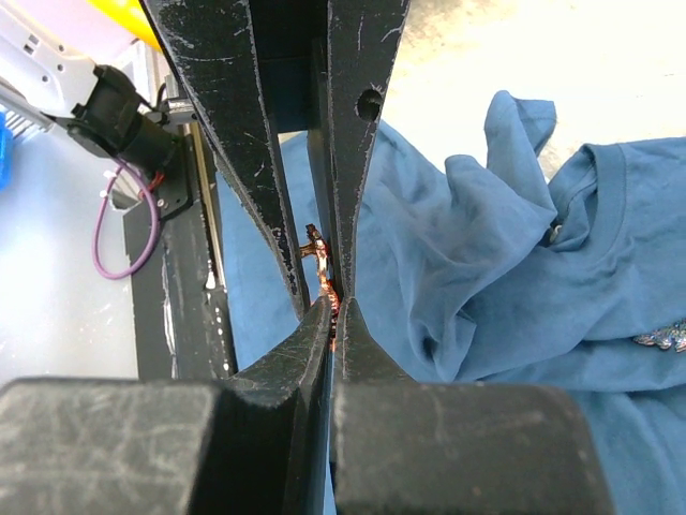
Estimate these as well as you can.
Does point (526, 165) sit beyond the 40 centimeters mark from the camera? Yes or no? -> no
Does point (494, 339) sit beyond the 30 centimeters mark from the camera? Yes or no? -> no
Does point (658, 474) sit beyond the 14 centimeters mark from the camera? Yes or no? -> yes
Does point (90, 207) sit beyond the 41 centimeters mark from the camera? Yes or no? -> yes
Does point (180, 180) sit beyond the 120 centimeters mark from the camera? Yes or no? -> no
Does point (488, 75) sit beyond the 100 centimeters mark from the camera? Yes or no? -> no
